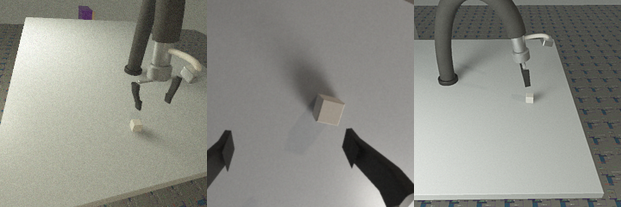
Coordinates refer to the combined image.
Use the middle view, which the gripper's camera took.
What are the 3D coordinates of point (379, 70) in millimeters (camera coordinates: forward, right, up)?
(235, 103, 47)

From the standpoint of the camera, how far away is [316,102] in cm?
22.2

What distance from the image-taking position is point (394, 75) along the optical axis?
24.1cm

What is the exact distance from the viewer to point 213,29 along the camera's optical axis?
18.1 cm

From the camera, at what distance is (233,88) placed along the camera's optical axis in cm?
20.7

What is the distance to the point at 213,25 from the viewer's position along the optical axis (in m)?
0.180

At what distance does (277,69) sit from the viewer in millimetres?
211

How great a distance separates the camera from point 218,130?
0.715 feet

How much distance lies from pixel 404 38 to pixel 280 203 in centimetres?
34.7

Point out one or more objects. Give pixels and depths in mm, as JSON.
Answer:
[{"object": "cube", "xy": [327, 109], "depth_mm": 204}]

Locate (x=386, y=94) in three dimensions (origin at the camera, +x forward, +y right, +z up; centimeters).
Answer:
(24.7, 11.7, 1.2)

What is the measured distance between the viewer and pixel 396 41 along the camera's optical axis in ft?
0.748
